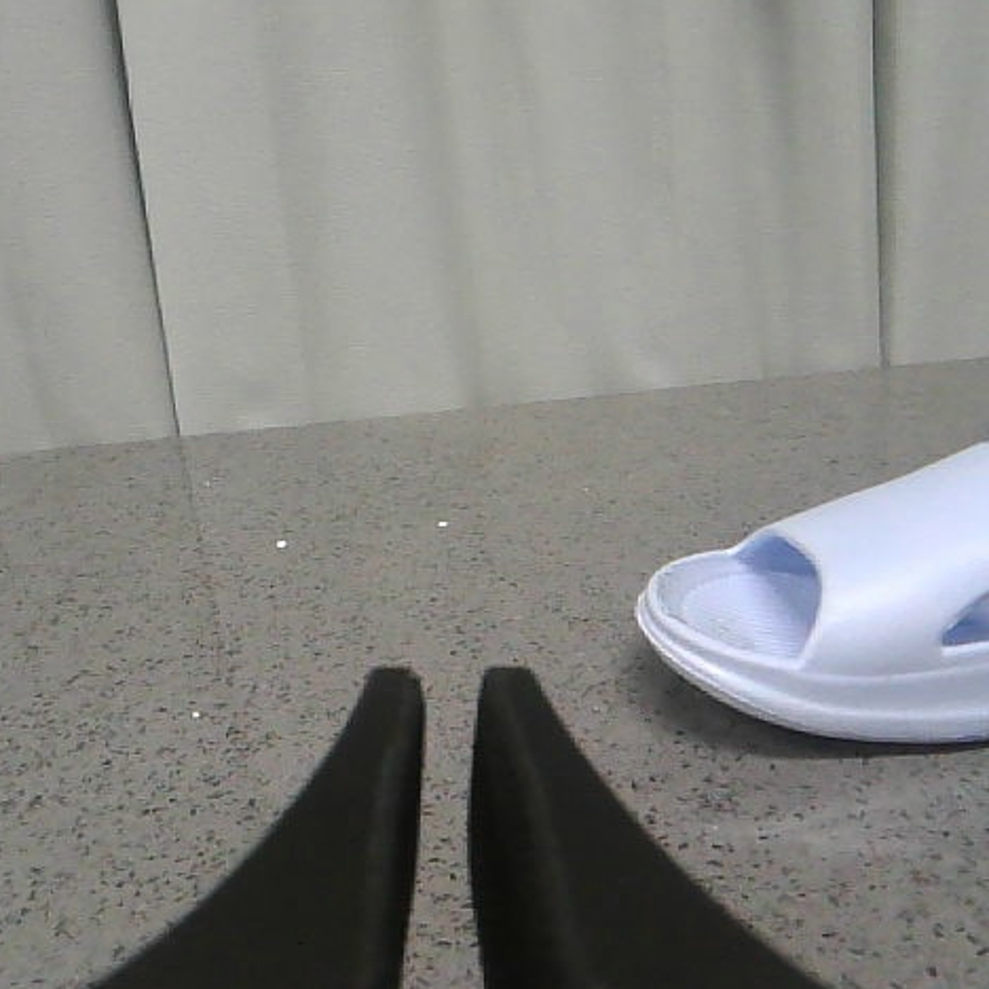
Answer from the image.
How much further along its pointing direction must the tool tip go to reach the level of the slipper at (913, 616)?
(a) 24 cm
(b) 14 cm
b
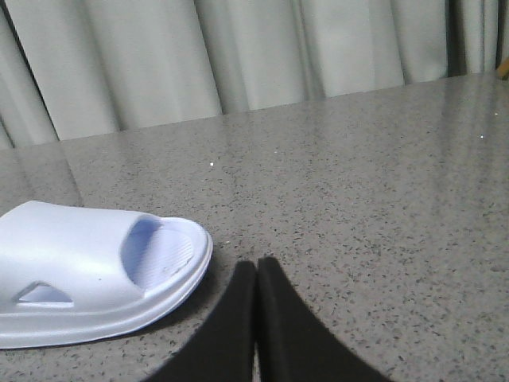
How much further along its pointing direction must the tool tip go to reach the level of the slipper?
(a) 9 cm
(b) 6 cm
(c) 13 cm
a
